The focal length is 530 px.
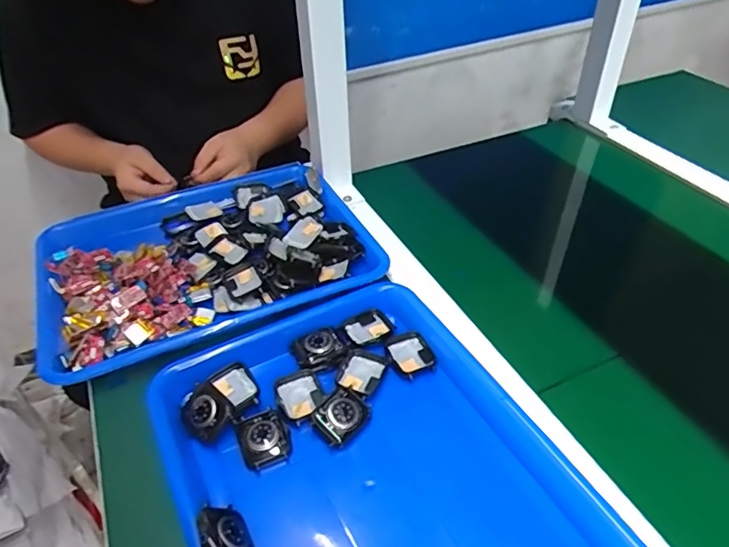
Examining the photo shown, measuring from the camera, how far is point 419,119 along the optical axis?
4.545ft

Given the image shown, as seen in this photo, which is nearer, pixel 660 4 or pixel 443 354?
pixel 443 354

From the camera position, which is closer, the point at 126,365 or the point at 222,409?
the point at 222,409

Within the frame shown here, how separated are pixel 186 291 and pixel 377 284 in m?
0.193

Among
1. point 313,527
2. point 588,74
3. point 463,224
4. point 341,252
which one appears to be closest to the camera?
point 313,527

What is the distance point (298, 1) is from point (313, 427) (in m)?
0.419

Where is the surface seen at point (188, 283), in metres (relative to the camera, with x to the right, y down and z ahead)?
(-0.181, 0.010, 0.540)

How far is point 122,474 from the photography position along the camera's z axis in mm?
410

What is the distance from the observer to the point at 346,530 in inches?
14.35

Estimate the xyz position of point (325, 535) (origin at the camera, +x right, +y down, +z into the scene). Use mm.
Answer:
(-27, 179, 360)

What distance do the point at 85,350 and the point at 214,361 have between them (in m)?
0.116

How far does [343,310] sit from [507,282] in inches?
22.74

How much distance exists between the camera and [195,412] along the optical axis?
41.7cm

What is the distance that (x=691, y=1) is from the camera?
1551mm

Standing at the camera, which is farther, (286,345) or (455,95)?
(455,95)

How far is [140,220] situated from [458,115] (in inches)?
42.17

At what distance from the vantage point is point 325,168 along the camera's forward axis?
0.668m

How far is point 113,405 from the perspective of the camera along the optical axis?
1.424 ft

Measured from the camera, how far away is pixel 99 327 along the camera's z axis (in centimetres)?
47.3

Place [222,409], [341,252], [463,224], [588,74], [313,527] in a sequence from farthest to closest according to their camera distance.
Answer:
[463,224] > [588,74] > [341,252] > [222,409] > [313,527]

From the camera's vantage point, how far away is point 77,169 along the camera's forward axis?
959mm

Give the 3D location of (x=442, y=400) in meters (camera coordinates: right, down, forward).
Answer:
(0.065, 0.106, 0.439)

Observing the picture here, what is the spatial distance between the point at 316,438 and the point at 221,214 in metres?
0.334
